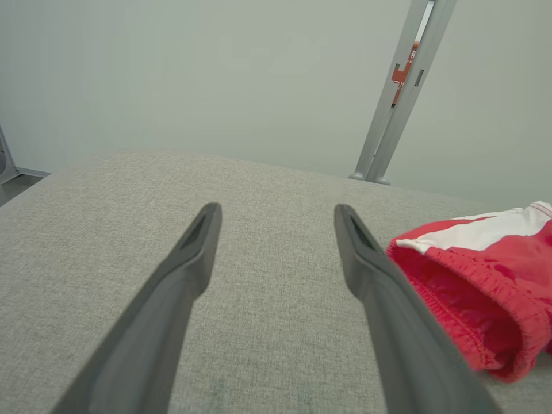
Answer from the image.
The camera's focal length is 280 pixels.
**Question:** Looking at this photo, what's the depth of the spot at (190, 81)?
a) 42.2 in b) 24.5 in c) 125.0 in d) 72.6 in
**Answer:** b) 24.5 in

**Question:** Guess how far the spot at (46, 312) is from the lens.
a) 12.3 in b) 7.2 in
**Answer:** b) 7.2 in

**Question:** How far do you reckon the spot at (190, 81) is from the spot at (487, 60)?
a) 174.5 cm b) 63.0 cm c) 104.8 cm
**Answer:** b) 63.0 cm

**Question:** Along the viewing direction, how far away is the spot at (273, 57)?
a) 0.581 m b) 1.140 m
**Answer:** a) 0.581 m

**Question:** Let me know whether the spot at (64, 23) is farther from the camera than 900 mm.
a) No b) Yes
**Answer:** a) No

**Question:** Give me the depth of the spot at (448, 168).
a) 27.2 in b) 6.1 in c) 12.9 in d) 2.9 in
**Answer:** a) 27.2 in

